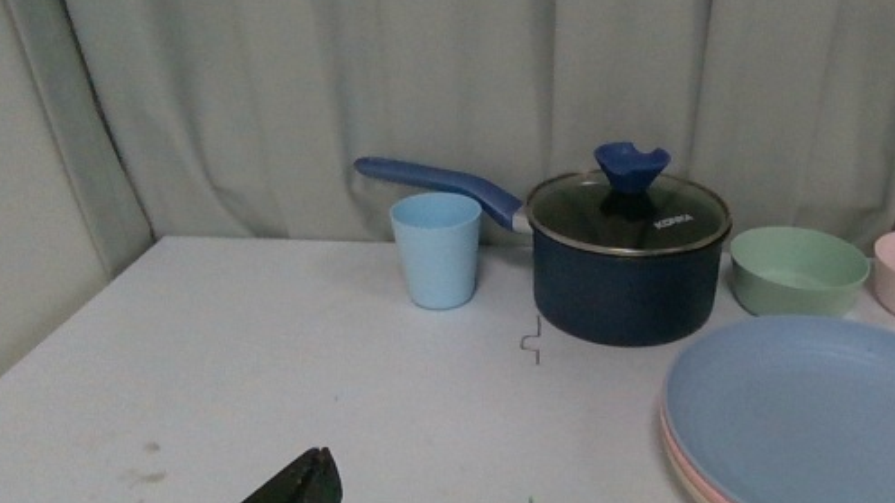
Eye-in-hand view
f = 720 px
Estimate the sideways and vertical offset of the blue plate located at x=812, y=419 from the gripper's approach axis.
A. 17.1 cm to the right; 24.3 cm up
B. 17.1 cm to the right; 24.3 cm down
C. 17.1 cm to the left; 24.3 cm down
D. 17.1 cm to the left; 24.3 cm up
B
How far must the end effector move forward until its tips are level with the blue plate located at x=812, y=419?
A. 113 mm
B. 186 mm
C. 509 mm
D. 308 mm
D
